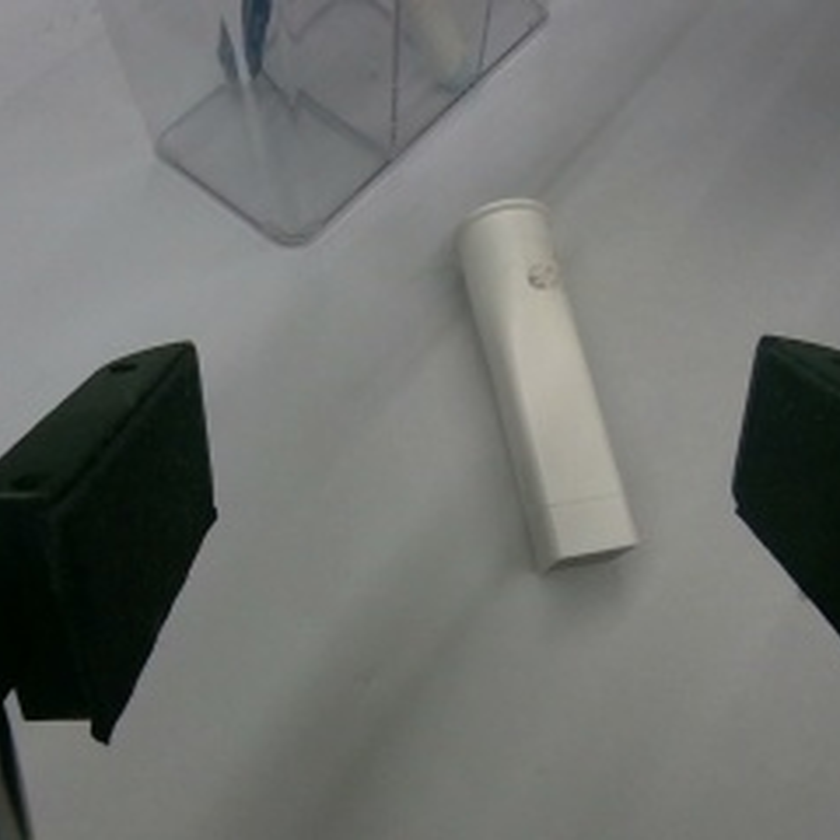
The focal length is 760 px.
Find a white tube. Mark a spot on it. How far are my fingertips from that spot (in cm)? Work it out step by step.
Where the fingertips would meet: at (491, 433), depth ≈ 11.2 cm
White tube: at (579, 523), depth ≈ 16.5 cm
Ahead = object depth - fingertip depth = 16.5 - 11.2 = 5.3 cm
Right of the fingertips ≈ 2.4 cm
Down from the fingertips ≈ 2.0 cm
Total distance = sqrt(ahead^2 + right^2 + down^2) = sqrt(5.3^2 + 2.4^2 + 2.0^2) = 6.2 cm
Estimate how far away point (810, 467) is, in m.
0.09
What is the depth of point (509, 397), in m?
0.18
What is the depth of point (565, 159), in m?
0.23
